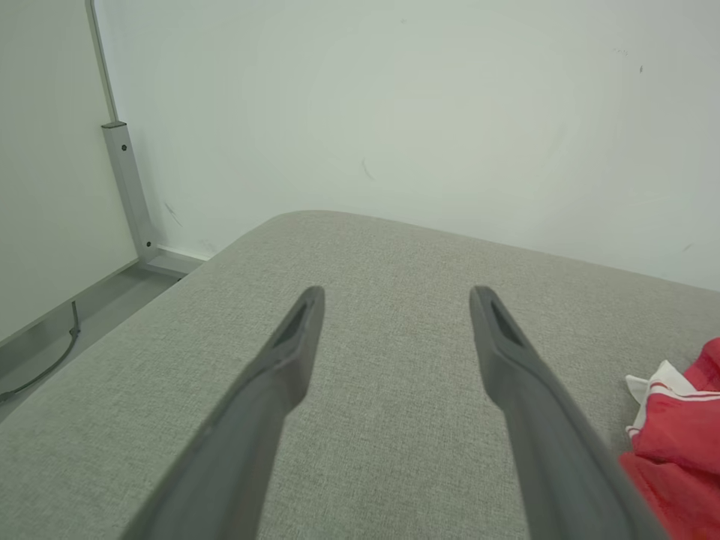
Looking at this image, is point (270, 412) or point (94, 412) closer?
point (270, 412)

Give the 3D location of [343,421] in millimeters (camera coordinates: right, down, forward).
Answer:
(-10, 95, 235)

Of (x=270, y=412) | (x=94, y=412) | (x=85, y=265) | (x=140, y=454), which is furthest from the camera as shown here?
(x=85, y=265)

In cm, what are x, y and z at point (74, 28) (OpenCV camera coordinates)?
(-46.3, -39.2, 59.4)

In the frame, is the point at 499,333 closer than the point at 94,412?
Yes

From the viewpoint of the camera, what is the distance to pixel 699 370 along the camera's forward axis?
0.869ft

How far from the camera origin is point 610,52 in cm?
45.2

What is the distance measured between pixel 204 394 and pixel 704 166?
2.248 feet

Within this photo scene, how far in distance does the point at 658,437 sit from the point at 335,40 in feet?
2.02

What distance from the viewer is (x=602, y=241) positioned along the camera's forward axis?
1.872 ft

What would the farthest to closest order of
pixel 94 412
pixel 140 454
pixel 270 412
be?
pixel 94 412, pixel 140 454, pixel 270 412

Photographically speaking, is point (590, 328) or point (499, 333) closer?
point (499, 333)

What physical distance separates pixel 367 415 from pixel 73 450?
0.18m

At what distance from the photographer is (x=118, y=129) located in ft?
2.27

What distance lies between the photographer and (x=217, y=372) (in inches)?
10.58

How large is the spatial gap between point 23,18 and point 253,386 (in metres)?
0.76

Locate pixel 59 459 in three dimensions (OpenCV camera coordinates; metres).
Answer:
(-0.175, 0.110, 0.222)

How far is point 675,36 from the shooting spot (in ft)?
1.38

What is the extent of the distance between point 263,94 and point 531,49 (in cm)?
43.3

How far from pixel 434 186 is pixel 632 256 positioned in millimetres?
352

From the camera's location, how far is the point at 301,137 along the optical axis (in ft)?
2.13

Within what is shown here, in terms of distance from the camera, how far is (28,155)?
0.59 m

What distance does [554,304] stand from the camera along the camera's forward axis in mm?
335
